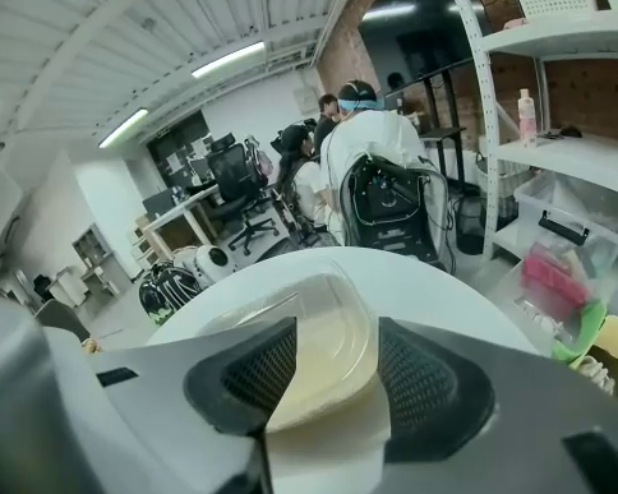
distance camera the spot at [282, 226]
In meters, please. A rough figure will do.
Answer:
2.3
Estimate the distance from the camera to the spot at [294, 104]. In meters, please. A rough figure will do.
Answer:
3.9
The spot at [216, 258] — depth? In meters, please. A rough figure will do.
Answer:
1.6
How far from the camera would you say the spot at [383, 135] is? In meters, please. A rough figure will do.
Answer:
0.6
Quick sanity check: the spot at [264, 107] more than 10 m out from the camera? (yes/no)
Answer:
No
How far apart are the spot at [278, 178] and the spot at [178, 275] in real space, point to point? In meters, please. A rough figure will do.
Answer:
1.1
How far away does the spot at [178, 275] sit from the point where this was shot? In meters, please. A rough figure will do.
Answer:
1.4
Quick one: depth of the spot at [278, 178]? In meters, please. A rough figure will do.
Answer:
1.2
